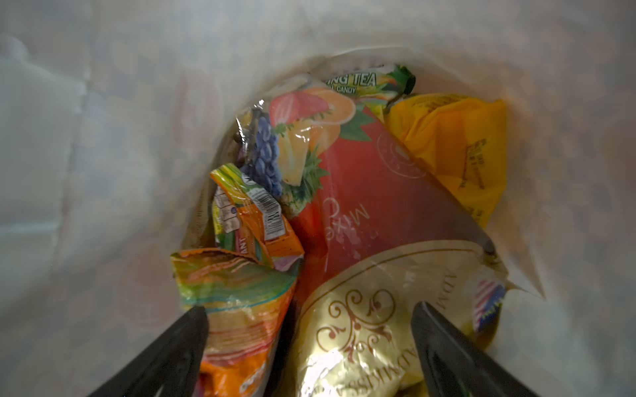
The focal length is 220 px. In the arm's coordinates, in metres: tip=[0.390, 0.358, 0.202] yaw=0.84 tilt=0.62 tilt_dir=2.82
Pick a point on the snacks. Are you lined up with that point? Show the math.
Snacks: at (343, 223)
Where the gripper would land, going straight down: (319, 303)
Offset right in the picture ≈ 0.011 m
Offset up in the picture ≈ 0.037 m
Picture right, in the arm's axes = (cos(yaw), sin(yaw)) = (cos(0.84), sin(0.84)) = (0.667, 0.745)
Picture up, in the arm's axes = (-sin(yaw), cos(yaw)) = (-0.745, 0.667)
Move = offset right · picture right + offset up · picture up = 0.011 · (0.667, 0.745) + 0.037 · (-0.745, 0.667) = (-0.020, 0.033) m
Target = tip + move = (0.390, 0.358) + (-0.020, 0.033) = (0.370, 0.391) m
Distance to move = √((-0.020)² + 0.033²) = 0.039 m
Lined up (within 0.02 m)? 0.039 ≥ 0.02, so no
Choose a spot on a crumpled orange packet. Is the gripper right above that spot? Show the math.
Crumpled orange packet: at (233, 295)
Where the gripper would land, going straight down: (319, 303)
Offset right in the picture ≈ -0.037 m
Offset up in the picture ≈ 0.006 m
Picture right, in the arm's axes = (cos(yaw), sin(yaw)) = (cos(0.84), sin(0.84)) = (0.667, 0.745)
Picture up, in the arm's axes = (-sin(yaw), cos(yaw)) = (-0.745, 0.667)
Move = offset right · picture right + offset up · picture up = -0.037 · (0.667, 0.745) + 0.006 · (-0.745, 0.667) = (-0.029, -0.024) m
Target = tip + move = (0.390, 0.358) + (-0.029, -0.024) = (0.361, 0.334) m
Distance to move = √((-0.029)² + (-0.024)²) = 0.038 m
Lined up (within 0.02 m)? 0.038 ≥ 0.02, so no
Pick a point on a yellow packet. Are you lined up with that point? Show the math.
Yellow packet: at (454, 144)
Where the gripper would land, going straight down: (319, 303)
Offset right in the picture ≈ 0.080 m
Offset up in the picture ≈ 0.086 m
Picture right, in the arm's axes = (cos(yaw), sin(yaw)) = (cos(0.84), sin(0.84)) = (0.667, 0.745)
Picture up, in the arm's axes = (-sin(yaw), cos(yaw)) = (-0.745, 0.667)
Move = offset right · picture right + offset up · picture up = 0.080 · (0.667, 0.745) + 0.086 · (-0.745, 0.667) = (-0.011, 0.117) m
Target = tip + move = (0.390, 0.358) + (-0.011, 0.117) = (0.379, 0.475) m
Distance to move = √((-0.011)² + 0.117²) = 0.118 m
Lined up (within 0.02 m)? 0.118 ≥ 0.02, so no
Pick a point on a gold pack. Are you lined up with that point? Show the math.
Gold pack: at (361, 327)
Where the gripper would land, going straight down: (319, 303)
Offset right in the picture ≈ 0.019 m
Offset up in the picture ≈ -0.008 m
Picture right, in the arm's axes = (cos(yaw), sin(yaw)) = (cos(0.84), sin(0.84)) = (0.667, 0.745)
Picture up, in the arm's axes = (-sin(yaw), cos(yaw)) = (-0.745, 0.667)
Move = offset right · picture right + offset up · picture up = 0.019 · (0.667, 0.745) + (-0.008) · (-0.745, 0.667) = (0.019, 0.009) m
Target = tip + move = (0.390, 0.358) + (0.019, 0.009) = (0.409, 0.367) m
Distance to move = √(0.019² + 0.009²) = 0.021 m
Lined up (within 0.02 m)? 0.021 ≥ 0.02, so no
